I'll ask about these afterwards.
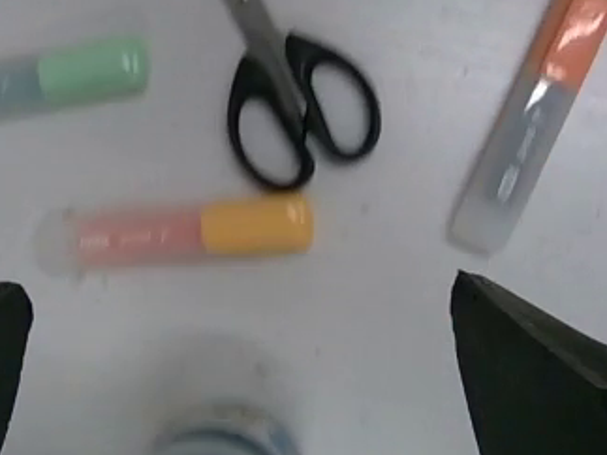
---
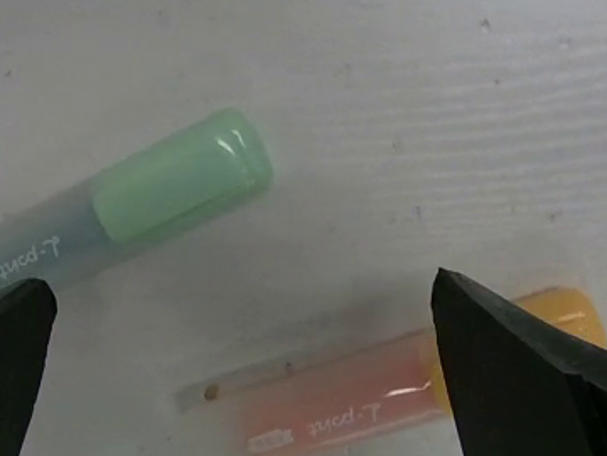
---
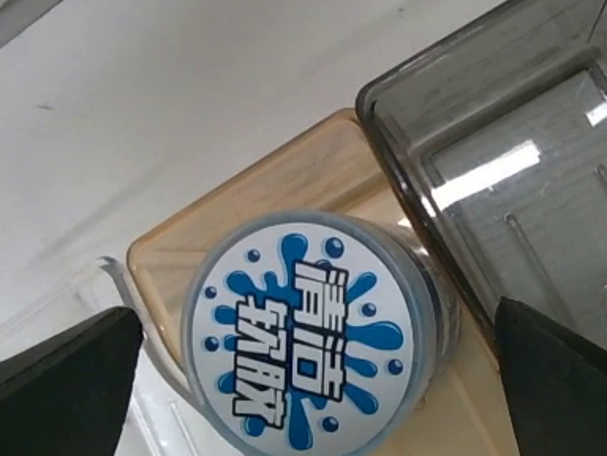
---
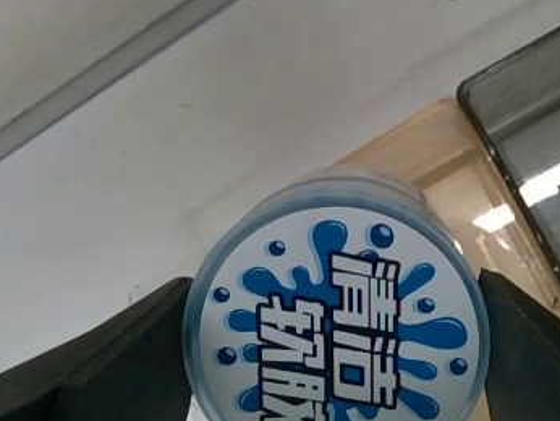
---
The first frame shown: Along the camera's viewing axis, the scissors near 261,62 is 316 mm out.
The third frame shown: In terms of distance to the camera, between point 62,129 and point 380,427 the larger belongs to point 62,129.
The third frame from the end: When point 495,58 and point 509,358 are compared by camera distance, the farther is point 495,58.
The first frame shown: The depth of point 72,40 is 319 mm.
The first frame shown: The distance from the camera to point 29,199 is 321 mm.
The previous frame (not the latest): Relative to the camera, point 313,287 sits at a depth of 156 mm.
